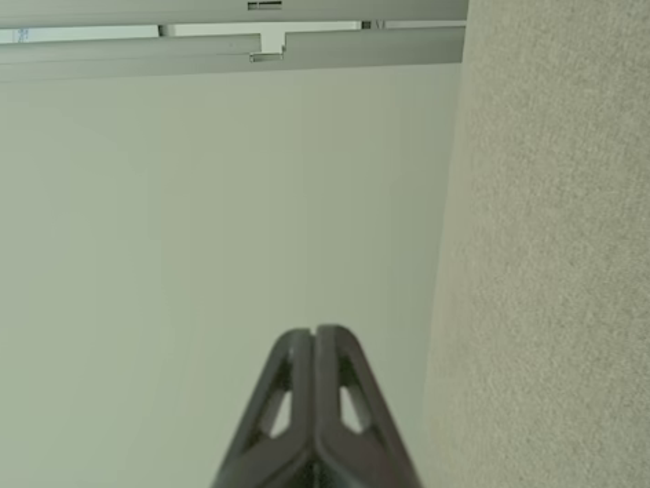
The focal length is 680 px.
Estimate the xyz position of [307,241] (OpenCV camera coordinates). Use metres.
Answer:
(-0.020, -0.002, 0.849)

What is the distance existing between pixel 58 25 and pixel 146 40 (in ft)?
0.296

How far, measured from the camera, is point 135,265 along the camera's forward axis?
84.1 cm

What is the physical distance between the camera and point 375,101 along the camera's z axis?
2.535ft

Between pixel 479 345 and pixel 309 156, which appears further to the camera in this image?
pixel 309 156

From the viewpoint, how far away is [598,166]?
25.4 cm

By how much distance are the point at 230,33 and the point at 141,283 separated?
12.88 inches

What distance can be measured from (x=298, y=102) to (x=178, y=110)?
0.434 ft

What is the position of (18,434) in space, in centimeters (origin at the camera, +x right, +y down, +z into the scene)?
(-44.5, 27.8, 95.4)

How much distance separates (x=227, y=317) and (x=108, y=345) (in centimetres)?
16.7

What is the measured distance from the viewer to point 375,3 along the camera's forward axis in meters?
0.723

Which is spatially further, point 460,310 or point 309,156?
point 309,156

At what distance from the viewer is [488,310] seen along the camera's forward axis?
1.234ft

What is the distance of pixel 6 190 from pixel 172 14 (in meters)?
0.282

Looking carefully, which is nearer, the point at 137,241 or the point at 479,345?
the point at 479,345

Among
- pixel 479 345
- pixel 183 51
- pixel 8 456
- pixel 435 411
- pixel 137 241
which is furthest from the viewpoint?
pixel 8 456

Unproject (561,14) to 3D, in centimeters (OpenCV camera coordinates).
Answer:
(9.4, -9.1, 28.0)

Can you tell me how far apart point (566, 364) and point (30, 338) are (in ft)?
2.532

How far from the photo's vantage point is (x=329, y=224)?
2.756ft

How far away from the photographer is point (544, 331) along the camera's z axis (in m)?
0.303

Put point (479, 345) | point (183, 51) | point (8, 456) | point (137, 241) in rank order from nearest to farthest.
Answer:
point (479, 345) → point (183, 51) → point (137, 241) → point (8, 456)

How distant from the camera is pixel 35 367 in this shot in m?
0.899

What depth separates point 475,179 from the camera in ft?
1.306
